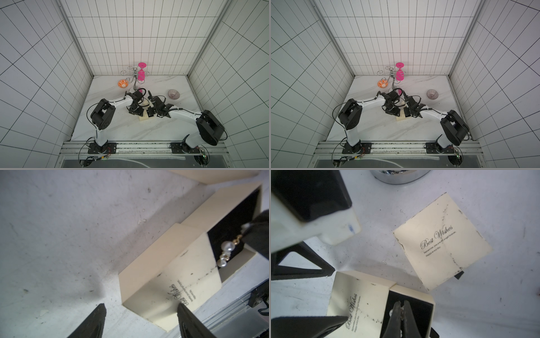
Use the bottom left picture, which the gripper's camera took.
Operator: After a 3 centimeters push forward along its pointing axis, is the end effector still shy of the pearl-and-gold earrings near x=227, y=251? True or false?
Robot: False
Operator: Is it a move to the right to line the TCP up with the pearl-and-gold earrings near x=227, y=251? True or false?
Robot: True
